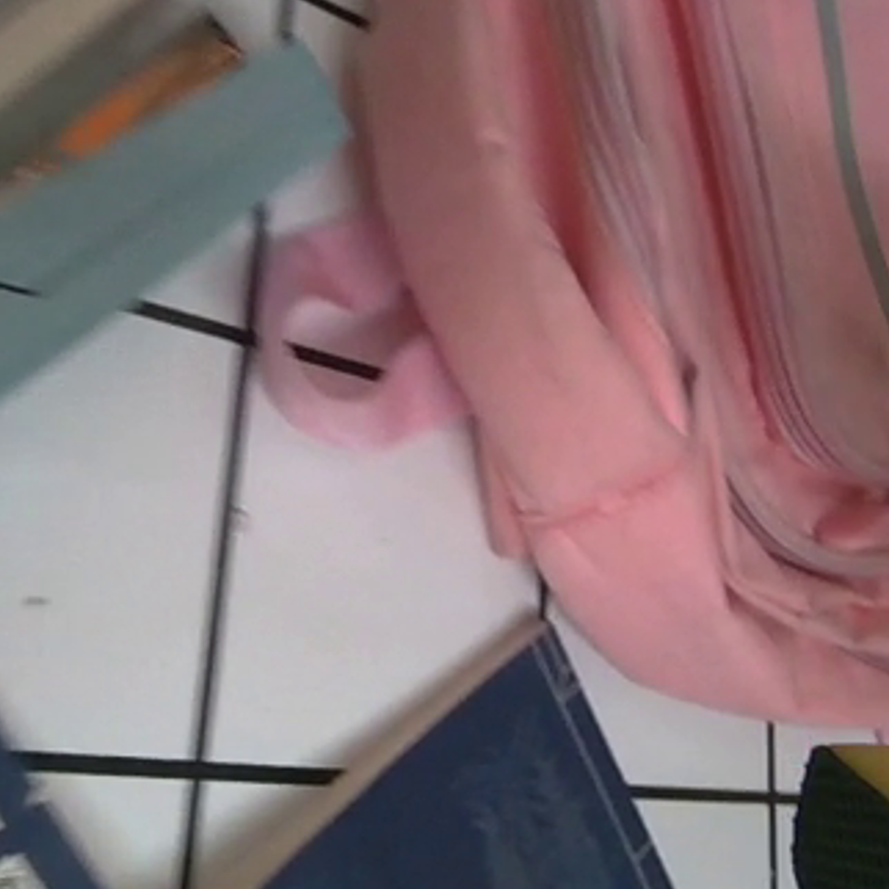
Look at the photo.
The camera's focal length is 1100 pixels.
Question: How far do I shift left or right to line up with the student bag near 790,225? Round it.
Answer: For the student bag near 790,225: 12 cm right.

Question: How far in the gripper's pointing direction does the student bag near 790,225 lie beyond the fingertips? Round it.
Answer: 22 cm from the fingertips.

